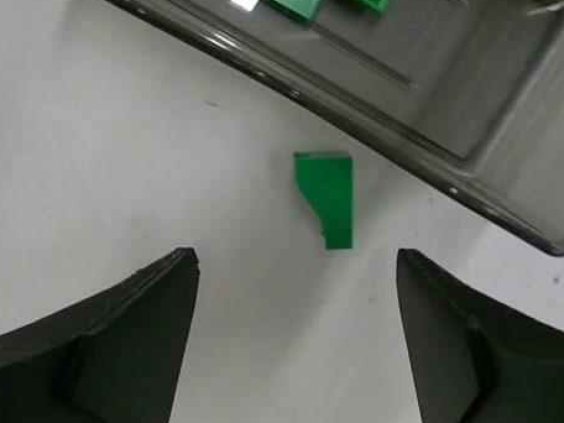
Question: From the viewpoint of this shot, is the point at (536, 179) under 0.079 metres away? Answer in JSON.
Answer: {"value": false}

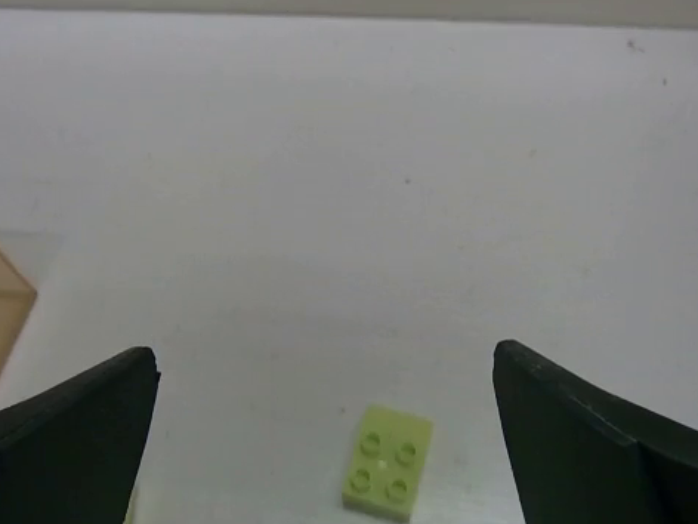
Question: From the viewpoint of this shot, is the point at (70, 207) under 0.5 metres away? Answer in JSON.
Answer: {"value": true}

